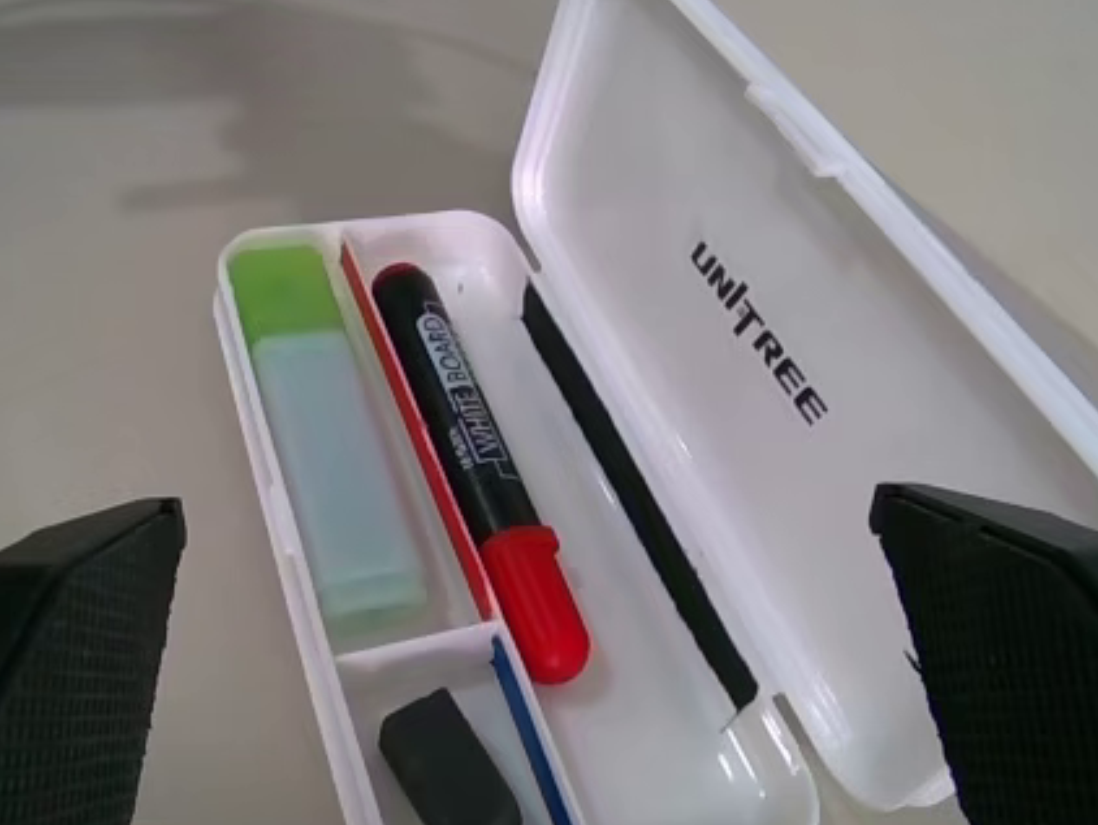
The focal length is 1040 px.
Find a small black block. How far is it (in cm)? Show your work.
Position in the image: (448, 779)
Edge pixels: (412, 804), (490, 757)
Size in pixels = sqrt((490 - 412)**2 + (804 - 757)**2) = 91 px
Physical size ~ 1.8 cm
Distance = focal length * physical size / size in pixels = 1040 * 1.8 / 91 = 20.6 cm
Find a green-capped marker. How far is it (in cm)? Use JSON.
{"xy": [323, 430], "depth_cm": 27.1}
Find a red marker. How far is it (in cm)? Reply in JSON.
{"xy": [477, 464], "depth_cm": 25.5}
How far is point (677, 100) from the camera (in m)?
0.24
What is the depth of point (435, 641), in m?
0.23
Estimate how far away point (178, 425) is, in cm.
27.5
